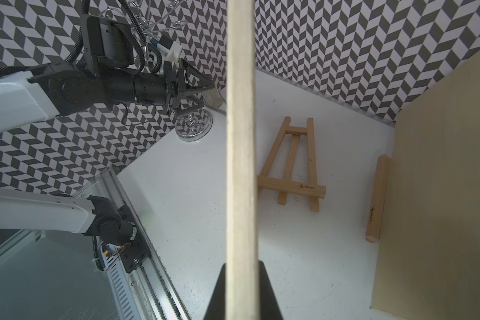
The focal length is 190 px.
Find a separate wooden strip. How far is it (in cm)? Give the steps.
Pixel: (384, 161)
Edges: (371, 242), (384, 154)
Size in pixels = √((384 − 371)² + (242 − 154)²) = 89 px
Actual size ≈ 20.8 cm
Depth = focal length × actual size / size in pixels = 190 × 20.8 / 89 = 44.4 cm
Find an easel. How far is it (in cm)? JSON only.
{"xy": [285, 185], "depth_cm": 47.2}
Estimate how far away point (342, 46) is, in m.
0.516
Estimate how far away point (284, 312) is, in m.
0.376
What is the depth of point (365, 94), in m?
0.551
